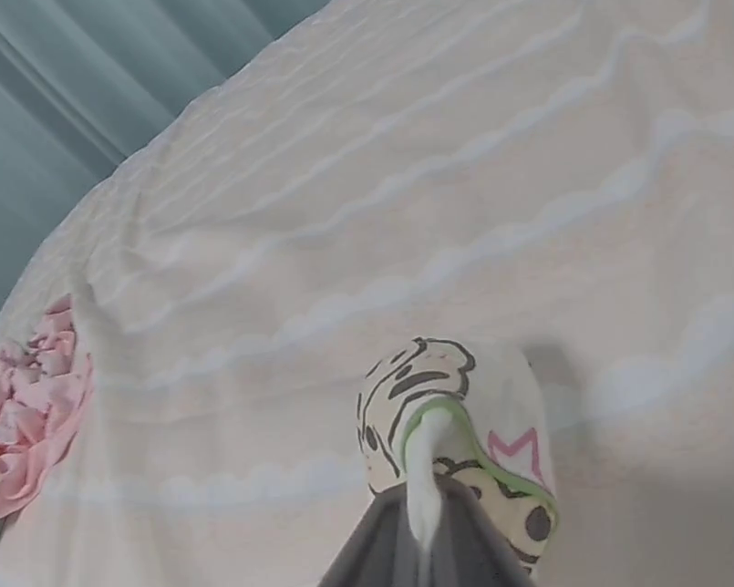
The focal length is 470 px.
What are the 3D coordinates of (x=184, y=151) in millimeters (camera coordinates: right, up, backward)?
(-285, 212, -689)

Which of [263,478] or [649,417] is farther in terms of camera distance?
[263,478]

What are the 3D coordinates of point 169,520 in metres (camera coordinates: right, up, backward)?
(-0.092, -0.105, -0.203)

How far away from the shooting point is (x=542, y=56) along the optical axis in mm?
241

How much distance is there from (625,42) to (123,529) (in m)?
0.349

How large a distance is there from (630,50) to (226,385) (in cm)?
26.8

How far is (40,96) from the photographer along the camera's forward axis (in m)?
1.111

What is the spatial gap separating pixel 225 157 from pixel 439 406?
0.491 metres

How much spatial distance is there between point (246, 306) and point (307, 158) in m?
0.143

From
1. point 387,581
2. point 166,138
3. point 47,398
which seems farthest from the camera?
point 166,138

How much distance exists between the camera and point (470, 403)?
0.318 feet

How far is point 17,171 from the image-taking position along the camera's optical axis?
49.85 inches

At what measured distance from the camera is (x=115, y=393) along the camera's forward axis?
292mm

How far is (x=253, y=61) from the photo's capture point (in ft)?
2.731

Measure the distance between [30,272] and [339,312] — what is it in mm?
1163

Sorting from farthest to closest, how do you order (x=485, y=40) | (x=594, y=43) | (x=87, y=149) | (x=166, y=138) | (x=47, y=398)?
1. (x=87, y=149)
2. (x=166, y=138)
3. (x=47, y=398)
4. (x=485, y=40)
5. (x=594, y=43)

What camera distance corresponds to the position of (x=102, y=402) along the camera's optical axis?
0.289 m

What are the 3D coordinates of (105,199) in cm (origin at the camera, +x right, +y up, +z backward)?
(-54.8, 18.4, -91.1)

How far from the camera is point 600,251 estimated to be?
0.495 feet

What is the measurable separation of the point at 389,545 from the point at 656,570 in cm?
6.9

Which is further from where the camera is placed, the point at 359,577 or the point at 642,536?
the point at 642,536

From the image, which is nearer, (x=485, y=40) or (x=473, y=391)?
(x=473, y=391)

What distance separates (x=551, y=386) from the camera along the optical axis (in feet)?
0.450
